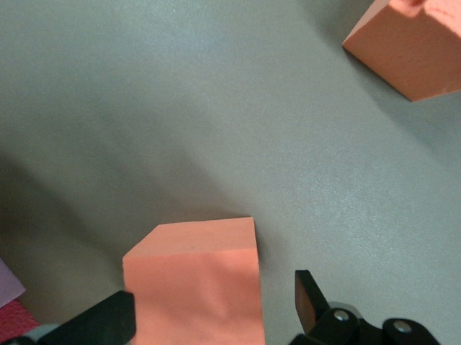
- Please report the left/right offset of the orange block seen at (191, 274) from the gripper. [centimeters] Number only. Count right as positive.
= -0.7
